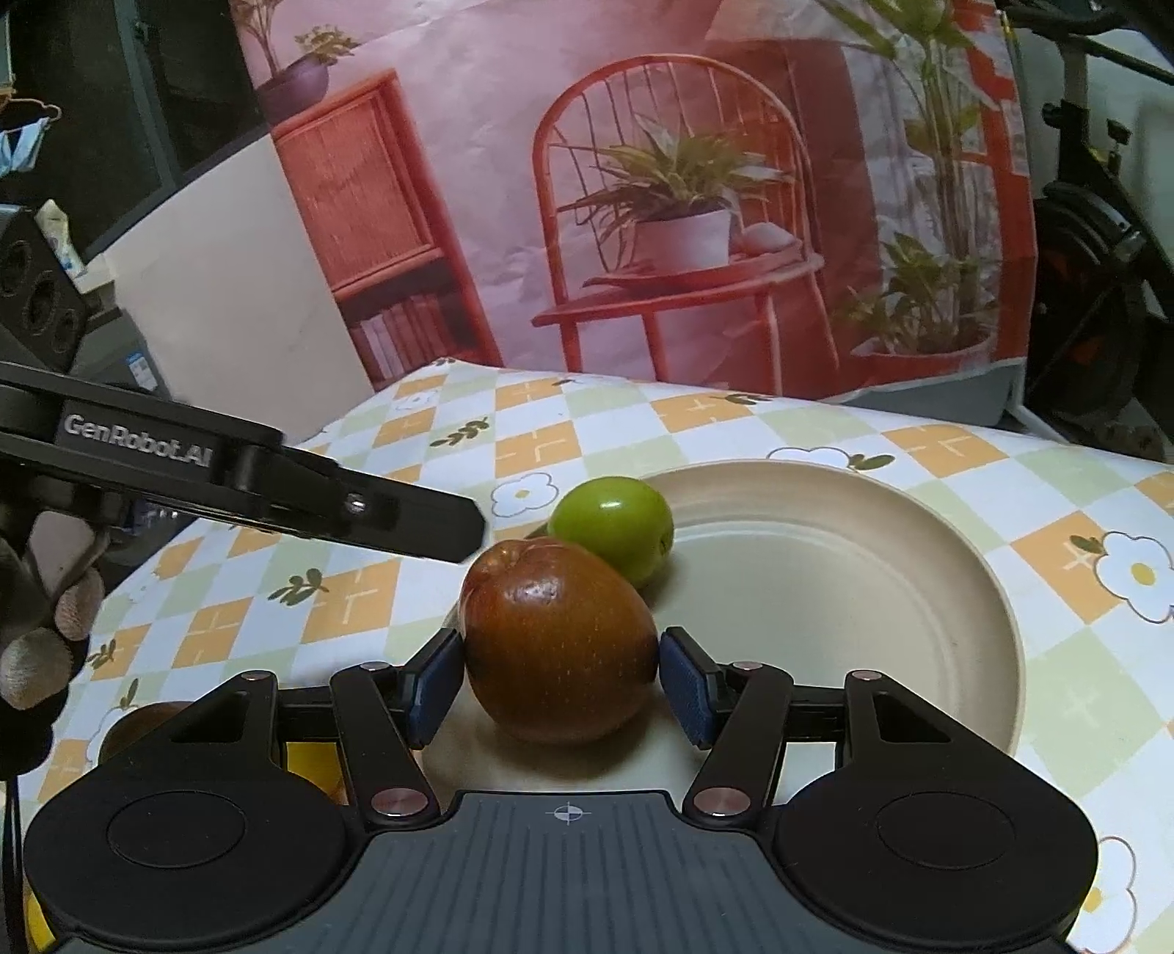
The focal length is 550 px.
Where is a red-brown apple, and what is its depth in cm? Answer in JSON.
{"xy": [558, 639], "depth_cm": 12.4}
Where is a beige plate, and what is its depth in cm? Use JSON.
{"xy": [844, 588], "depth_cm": 18.0}
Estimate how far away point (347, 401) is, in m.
1.136
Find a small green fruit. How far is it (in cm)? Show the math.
Position in the image: (613, 524)
Opposite edges: (569, 491), (669, 553)
Span in pixels = √((669 - 569)² + (553 - 491)²) = 118 px
Physical span ≈ 4.5 cm
Depth = focal length · physical span / span in pixels = 550 · 4.5 / 118 = 21.0 cm
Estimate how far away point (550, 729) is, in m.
0.130
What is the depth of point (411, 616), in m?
0.250
